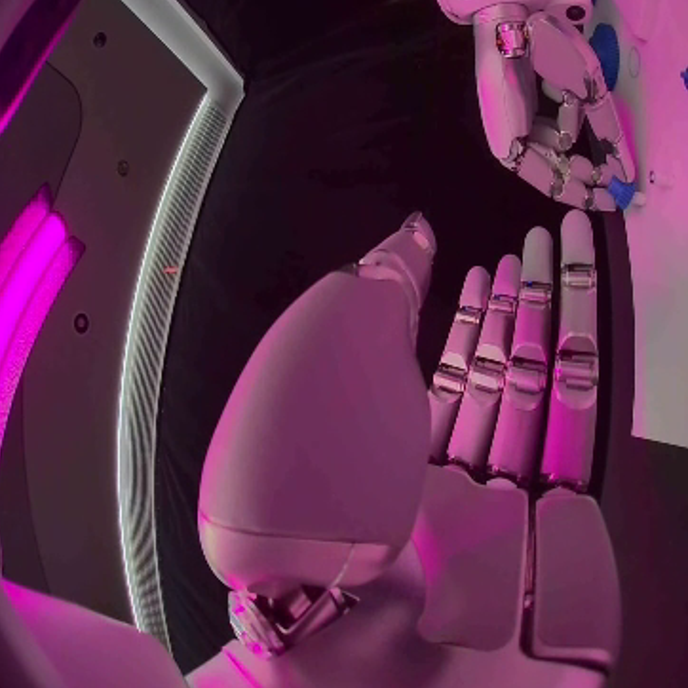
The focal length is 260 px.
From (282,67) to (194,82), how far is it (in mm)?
553

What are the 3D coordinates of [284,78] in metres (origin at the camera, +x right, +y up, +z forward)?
(-0.400, 1.185, 1.148)

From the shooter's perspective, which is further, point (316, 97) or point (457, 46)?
point (316, 97)

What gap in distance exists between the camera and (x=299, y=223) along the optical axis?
2.829 ft

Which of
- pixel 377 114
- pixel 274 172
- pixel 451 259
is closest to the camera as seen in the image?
pixel 451 259

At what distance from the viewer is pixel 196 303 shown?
1.123 m

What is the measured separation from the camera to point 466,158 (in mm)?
587

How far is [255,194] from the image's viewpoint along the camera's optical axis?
40.47 inches

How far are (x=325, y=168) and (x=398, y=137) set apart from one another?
0.902 feet

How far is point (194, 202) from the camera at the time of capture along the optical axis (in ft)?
4.054

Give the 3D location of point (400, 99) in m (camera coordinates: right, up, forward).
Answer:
(0.174, 0.694, 0.730)

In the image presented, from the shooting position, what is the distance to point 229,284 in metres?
1.014

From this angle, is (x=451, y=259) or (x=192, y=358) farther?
(x=192, y=358)

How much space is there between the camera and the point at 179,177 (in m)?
1.156

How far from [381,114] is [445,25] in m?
0.504

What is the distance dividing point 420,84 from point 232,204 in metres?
0.922

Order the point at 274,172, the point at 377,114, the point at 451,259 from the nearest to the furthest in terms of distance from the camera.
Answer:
1. the point at 451,259
2. the point at 377,114
3. the point at 274,172

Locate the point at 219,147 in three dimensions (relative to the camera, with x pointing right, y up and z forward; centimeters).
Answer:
(-79.4, 91.3, 129.6)

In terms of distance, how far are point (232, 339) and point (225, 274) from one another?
0.248 meters

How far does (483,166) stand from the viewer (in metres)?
0.560

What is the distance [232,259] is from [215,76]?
1.121 m

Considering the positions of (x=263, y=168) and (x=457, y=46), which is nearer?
(x=457, y=46)

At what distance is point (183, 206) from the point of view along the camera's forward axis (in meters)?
1.193
